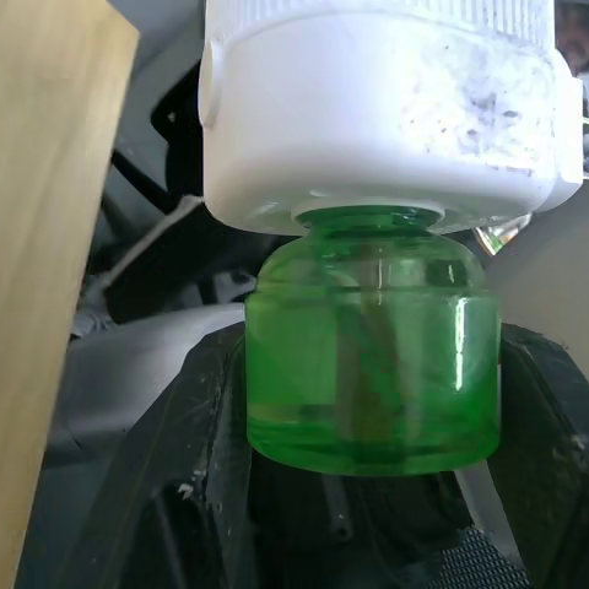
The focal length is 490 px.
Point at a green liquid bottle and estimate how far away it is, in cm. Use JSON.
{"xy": [373, 369], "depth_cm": 7.0}
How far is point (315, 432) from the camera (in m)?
0.071
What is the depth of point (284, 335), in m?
0.073
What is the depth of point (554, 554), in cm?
6.3
